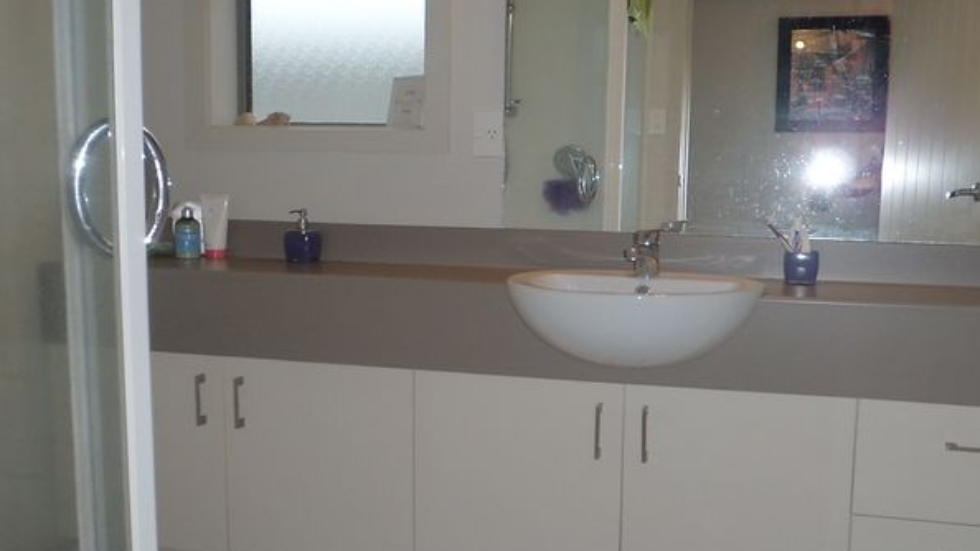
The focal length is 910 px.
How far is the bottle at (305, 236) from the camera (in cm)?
252.2
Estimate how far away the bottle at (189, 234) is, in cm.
258.5
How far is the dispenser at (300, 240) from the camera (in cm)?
252.2
